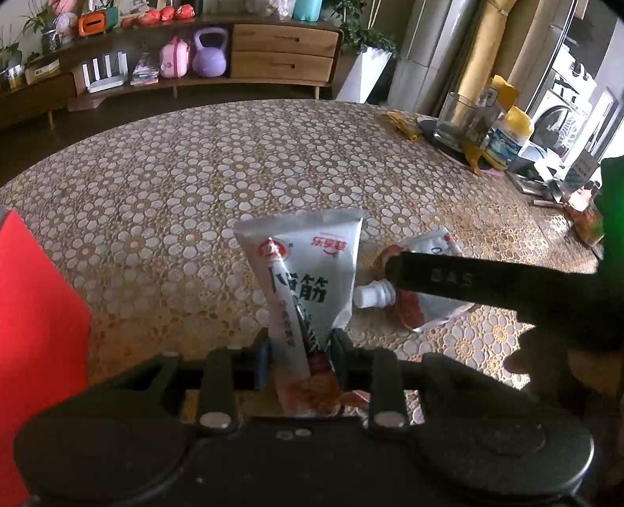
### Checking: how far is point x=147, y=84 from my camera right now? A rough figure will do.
Roughly 112 centimeters.

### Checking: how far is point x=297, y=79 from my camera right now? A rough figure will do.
Roughly 130 centimeters.

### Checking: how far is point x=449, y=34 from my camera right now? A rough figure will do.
Roughly 107 centimeters.

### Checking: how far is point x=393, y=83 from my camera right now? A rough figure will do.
Roughly 147 centimeters.

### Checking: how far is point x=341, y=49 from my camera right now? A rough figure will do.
Roughly 120 centimeters.

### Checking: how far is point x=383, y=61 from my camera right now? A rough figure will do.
Roughly 130 centimeters.

